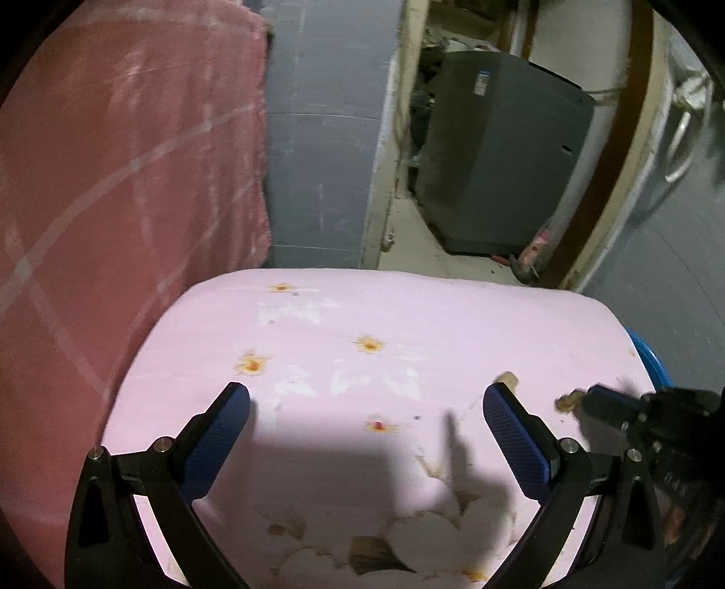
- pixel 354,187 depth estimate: 0.518 m.
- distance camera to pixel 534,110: 0.636 m.
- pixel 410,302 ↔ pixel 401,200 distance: 1.354 m.
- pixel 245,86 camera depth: 0.238 m.
